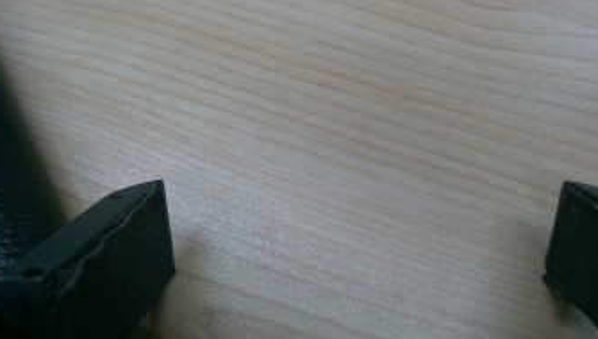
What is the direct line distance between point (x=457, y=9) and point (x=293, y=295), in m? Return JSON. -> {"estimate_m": 0.110}
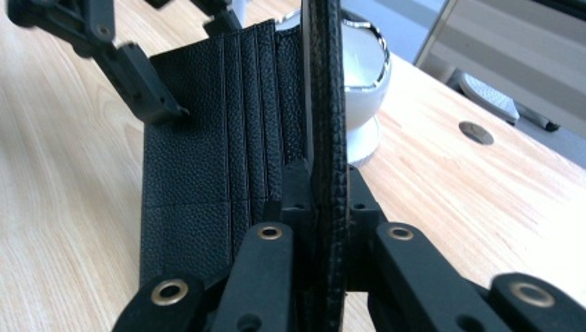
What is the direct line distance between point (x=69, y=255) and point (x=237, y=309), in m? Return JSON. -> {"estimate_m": 0.198}
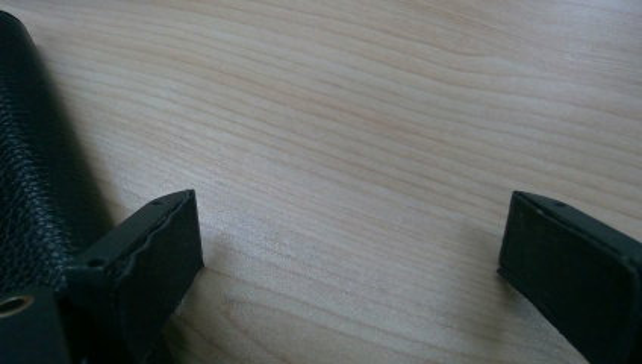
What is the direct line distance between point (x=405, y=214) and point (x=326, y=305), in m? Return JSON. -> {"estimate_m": 0.038}
